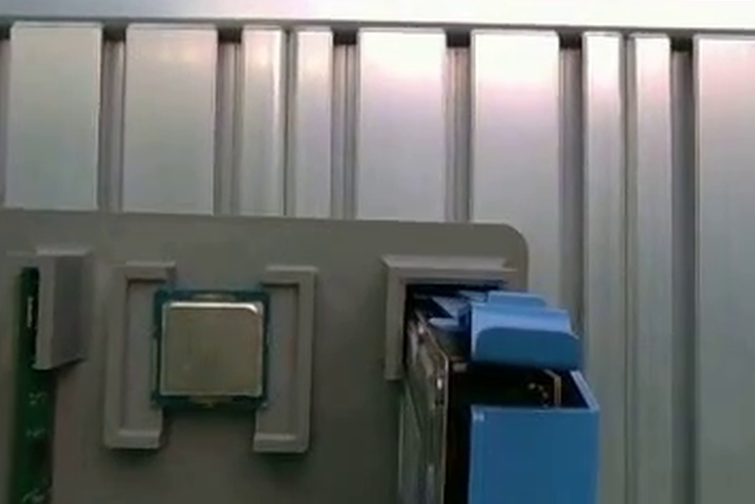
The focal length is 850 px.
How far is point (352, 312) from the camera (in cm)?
27.9
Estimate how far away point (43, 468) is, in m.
0.27
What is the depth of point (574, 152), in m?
0.30
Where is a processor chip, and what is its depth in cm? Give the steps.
Pixel: (212, 332)
Opposite edges: (211, 293), (211, 404)
Span in pixels = 404 − 293 = 111 px
Physical span ≈ 3.5 cm
Distance = focal length × physical span ÷ span in pixels = 850 × 3.5 ÷ 111 = 26.8 cm
